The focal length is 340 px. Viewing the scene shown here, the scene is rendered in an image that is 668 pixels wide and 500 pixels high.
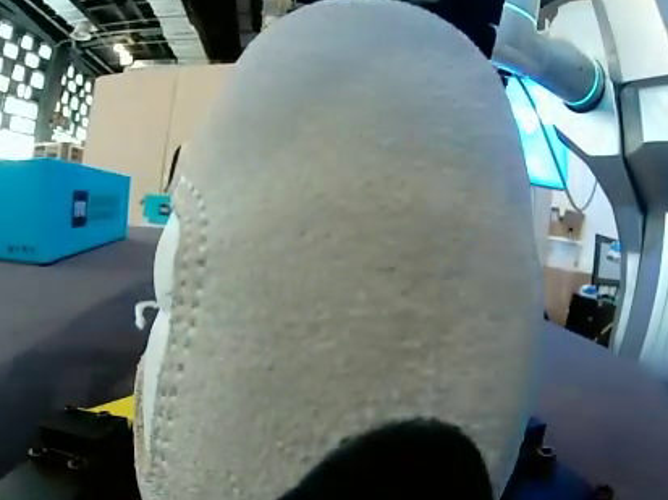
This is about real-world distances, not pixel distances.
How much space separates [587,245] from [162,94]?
379.1 cm

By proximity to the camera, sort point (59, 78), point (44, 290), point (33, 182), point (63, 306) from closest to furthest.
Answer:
point (63, 306) → point (44, 290) → point (33, 182) → point (59, 78)

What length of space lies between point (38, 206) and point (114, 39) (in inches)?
245.70

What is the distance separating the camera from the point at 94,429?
0.05 m

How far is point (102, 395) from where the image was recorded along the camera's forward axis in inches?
4.95

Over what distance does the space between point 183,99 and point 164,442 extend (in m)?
2.60

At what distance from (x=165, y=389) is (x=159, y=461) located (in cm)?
1.4

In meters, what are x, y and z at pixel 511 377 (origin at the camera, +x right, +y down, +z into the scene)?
(0.030, 0.021, 0.049)

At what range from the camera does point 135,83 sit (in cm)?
209.2

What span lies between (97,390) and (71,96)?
6.52 metres

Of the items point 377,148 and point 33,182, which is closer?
point 377,148

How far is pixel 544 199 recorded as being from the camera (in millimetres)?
2531

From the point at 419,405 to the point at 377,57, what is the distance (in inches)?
2.26

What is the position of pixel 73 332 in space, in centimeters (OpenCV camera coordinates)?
(-17.8, 5.6, 18.1)

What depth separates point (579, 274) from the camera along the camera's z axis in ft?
7.48

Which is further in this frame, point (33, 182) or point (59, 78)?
point (59, 78)

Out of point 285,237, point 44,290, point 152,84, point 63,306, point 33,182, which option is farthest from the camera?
point 152,84

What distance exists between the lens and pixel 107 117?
2103mm

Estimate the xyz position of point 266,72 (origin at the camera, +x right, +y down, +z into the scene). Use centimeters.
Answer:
(-1.1, -3.1, 5.3)

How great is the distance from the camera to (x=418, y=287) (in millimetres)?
48

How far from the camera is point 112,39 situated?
415.5 centimetres

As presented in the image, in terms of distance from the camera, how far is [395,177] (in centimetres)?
5.0

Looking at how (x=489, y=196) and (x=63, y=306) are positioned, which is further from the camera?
(x=63, y=306)
